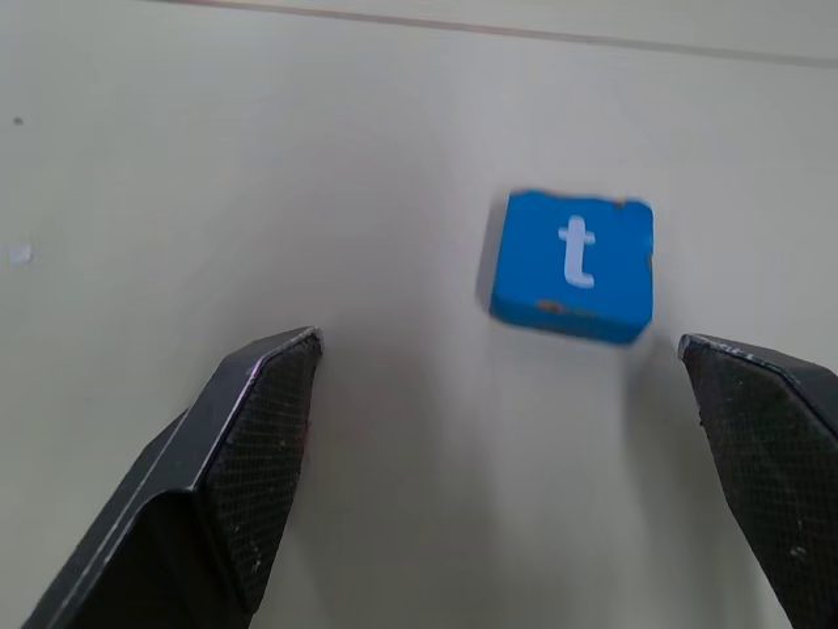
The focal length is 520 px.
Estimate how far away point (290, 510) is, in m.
0.088
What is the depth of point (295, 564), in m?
0.084
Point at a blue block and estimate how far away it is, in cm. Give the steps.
Pixel: (574, 261)
Edge pixels: (500, 251), (651, 276)
Apparent size = √((651 - 500)² + (276 - 251)²) = 153 px
Actual size ≈ 3.0 cm
Distance from the camera = focal length · actual size / apparent size = 520 · 3.0 / 153 = 10.2 cm
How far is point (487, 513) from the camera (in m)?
0.090
